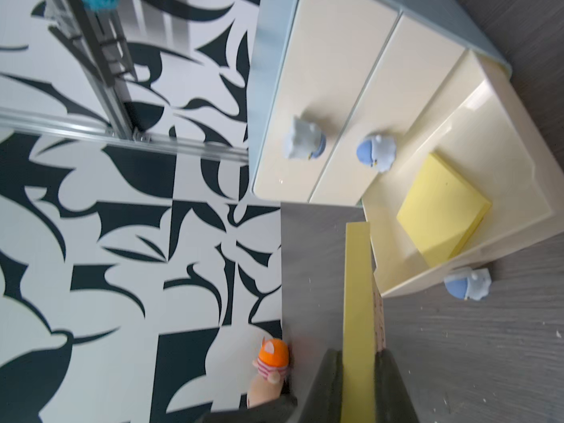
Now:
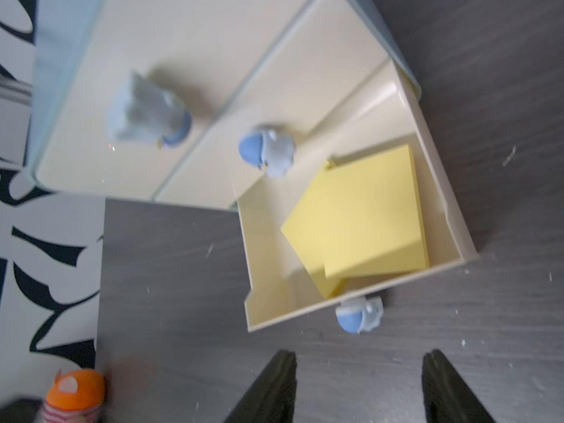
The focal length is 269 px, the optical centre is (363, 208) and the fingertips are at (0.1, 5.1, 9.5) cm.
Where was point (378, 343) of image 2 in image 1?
[491, 315]
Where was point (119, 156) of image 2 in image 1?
[290, 169]
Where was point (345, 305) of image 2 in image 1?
[450, 275]
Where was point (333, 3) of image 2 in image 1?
[407, 28]
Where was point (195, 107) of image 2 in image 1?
[327, 130]
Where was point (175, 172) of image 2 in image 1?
[320, 177]
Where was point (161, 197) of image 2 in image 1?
[313, 199]
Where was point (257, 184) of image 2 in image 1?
[375, 181]
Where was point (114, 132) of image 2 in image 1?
[287, 154]
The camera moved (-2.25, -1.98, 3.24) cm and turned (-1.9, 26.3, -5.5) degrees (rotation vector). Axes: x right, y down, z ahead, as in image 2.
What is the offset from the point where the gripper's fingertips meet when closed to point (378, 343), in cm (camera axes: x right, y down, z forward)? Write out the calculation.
Match in image 1: (491, 315)
Lens distortion: small
With the camera's turn undone = (491, 315) rotated by (1.9, -26.3, 5.5) degrees = (349, 301)
Parallax in y = 301 - 343 = -42 px
Pixels from centre = 301 - 208 = 93 px
Depth = (focal length × move down - pixels from centre × move ahead) / parallax = (269 × (-1.98) - 93 × 3.24) / (-42) = (-532.62 - 301.32) / (-42) = -833.94 / (-42) = 19.9 cm
Right of the camera ≈ 1.1 cm
Down from the camera ≈ 9.3 cm
Offset = (right, down, depth) - fingertips = (1.1, 9.3, 19.9) - (0.1, 5.1, 9.5) = (1.0, 4.2, 10.4) cm
Between the fingers? no
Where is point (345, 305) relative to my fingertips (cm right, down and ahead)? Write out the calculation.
Match in image 1: (450, 275)
Lens distortion: small
With the camera's turn undone = (450, 275) rotated by (1.9, -26.3, 5.5) degrees = (317, 265)
Parallax in y = 265 - 305 = -40 px
Pixels from centre = 265 - 208 = 57 px
Depth = (focal length × move down - pixels from centre × move ahead) / parallax = (269 × (-1.98) - 57 × 3.24) / (-40) = (-532.62 - 184.68) / (-40) = -717.3 / (-40) = 17.9 cm
Right of the camera ≈ -1.2 cm
Down from the camera ≈ 6.0 cm
Offset = (right, down, depth) - fingertips = (-1.2, 6.0, 17.9) - (0.1, 5.1, 9.5) = (-1.3, 0.9, 8.4) cm
Between the fingers? no
